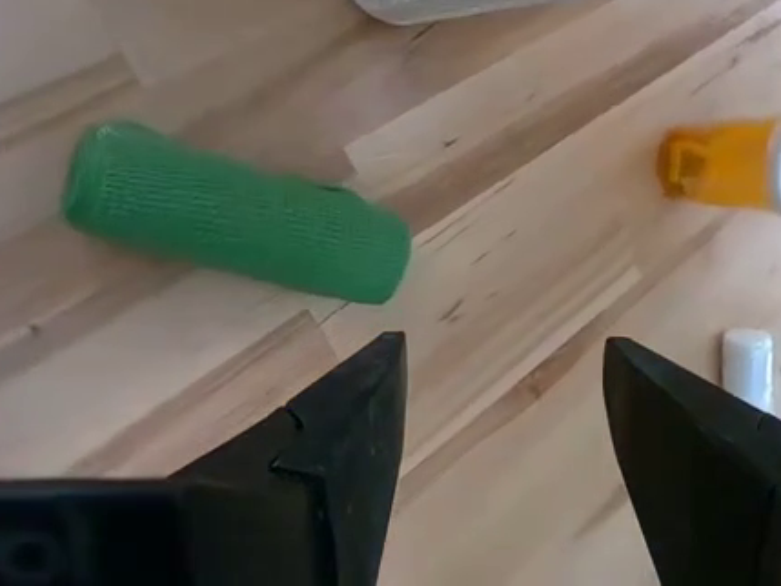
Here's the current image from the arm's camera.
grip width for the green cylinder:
0.031 m.
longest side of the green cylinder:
0.103 m.
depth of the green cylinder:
0.162 m.
